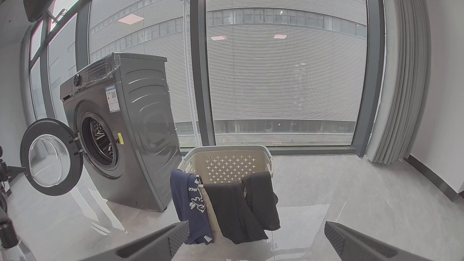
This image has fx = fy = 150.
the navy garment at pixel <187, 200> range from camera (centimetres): 47.7
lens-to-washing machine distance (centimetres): 49.9
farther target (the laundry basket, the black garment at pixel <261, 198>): laundry basket
